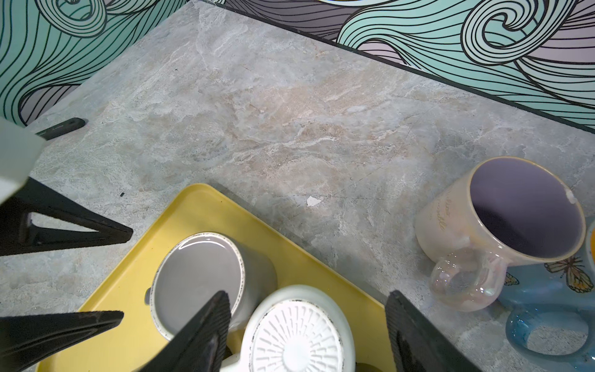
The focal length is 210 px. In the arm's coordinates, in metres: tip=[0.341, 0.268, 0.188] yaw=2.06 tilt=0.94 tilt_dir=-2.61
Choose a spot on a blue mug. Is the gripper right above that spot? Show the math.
Blue mug: pixel (548, 293)
Going straight down, the gripper lands at: (308, 300)
Offset right in the picture ≈ 0.209 m
Offset up in the picture ≈ 0.004 m
Picture right, in the arm's axes = (cos(yaw), sin(yaw)) = (cos(2.06), sin(2.06)) = (-0.470, 0.883)
Picture up, in the arm's axes = (-sin(yaw), cos(yaw)) = (-0.883, -0.470)
Move = offset right × picture right + offset up × picture up = 0.209 × (-0.470, 0.883) + 0.004 × (-0.883, -0.470) = (-0.102, 0.183) m
New position = tip + move = (0.341, 0.268) + (-0.102, 0.183) = (0.239, 0.451) m
Length of the move = √((-0.102)² + 0.183²) = 0.210 m
Lined up (within 0.02 m)? 0.210 ≥ 0.02, so no
